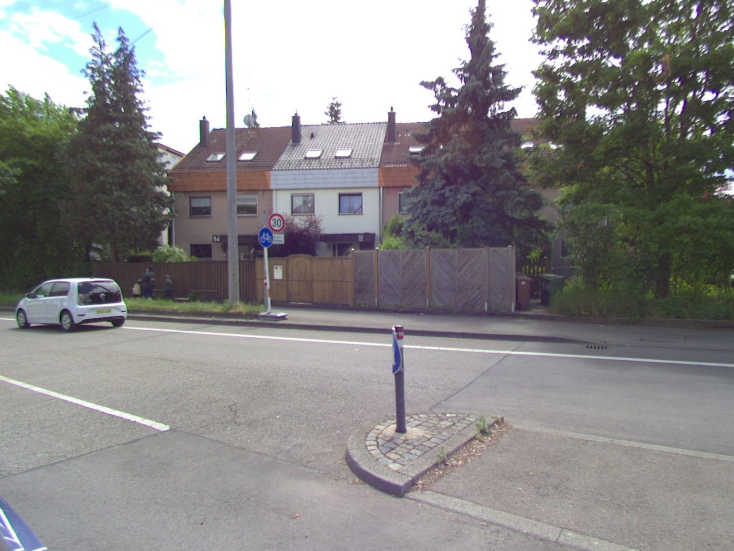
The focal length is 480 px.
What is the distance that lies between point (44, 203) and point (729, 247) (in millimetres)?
30720

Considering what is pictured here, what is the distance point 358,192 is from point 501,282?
14.7 m

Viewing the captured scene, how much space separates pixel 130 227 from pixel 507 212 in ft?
61.8

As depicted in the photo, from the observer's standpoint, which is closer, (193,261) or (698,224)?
(698,224)

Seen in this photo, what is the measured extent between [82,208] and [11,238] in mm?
8391

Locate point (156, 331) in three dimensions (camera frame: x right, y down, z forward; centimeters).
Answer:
(-588, 152, 1363)

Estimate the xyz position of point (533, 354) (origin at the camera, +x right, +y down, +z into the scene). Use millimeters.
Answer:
(3086, 1411, 8810)

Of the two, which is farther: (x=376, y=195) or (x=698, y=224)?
(x=376, y=195)

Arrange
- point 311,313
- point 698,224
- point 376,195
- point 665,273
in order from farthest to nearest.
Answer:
point 376,195 → point 311,313 → point 665,273 → point 698,224

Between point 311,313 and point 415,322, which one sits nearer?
point 415,322

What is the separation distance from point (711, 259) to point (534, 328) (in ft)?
15.8

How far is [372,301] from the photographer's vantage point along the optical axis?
1582cm

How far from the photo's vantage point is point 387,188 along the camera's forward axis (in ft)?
86.6

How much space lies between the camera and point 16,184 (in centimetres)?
2476

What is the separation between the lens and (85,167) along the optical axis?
80.0 feet

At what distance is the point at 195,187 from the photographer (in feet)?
91.0

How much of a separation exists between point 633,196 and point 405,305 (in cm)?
698

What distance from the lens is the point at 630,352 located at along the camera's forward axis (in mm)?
8794

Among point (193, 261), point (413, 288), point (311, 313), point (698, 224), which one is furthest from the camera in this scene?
point (193, 261)

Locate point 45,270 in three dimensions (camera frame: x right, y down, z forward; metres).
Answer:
(-19.13, -0.29, 29.08)

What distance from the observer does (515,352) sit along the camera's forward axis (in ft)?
29.5

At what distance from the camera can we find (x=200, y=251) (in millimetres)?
30585

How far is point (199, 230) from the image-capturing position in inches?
1101
